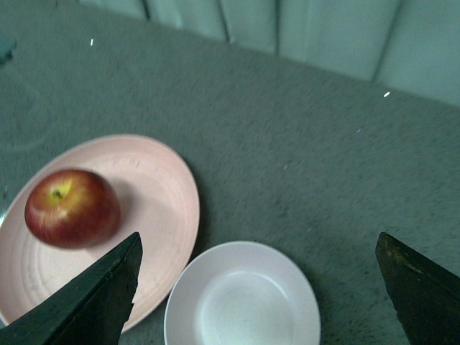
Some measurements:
Does dragging the apple rightward take it away from the middle of the image?
no
Rotating the image by a half turn, which half holds the apple, right or left?
right
